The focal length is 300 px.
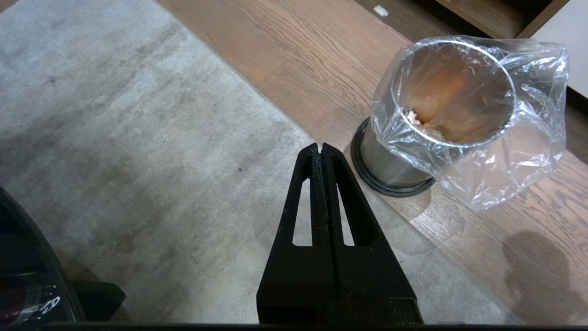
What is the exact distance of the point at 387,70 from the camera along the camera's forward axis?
506 millimetres

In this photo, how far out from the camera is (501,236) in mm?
701

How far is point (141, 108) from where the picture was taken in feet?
2.723

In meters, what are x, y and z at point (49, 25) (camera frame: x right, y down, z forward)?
(-0.760, -0.467, 0.930)

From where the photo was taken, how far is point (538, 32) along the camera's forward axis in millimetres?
640

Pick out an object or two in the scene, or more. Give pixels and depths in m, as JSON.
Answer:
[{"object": "trash bin", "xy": [452, 106], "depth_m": 0.596}]

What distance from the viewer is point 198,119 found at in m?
0.815

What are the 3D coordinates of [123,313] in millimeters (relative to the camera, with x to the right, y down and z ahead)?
(-381, 316, 675)

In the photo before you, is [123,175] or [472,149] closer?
[472,149]

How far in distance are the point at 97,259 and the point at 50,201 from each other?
0.677ft

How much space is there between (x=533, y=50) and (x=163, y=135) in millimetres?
802

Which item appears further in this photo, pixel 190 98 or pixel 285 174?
pixel 190 98

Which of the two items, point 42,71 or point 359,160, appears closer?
point 359,160

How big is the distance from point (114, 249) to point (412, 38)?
99.5cm

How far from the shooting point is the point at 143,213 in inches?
29.23

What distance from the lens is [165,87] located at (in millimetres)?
849

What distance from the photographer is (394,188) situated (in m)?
0.727

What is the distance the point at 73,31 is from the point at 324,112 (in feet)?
2.691
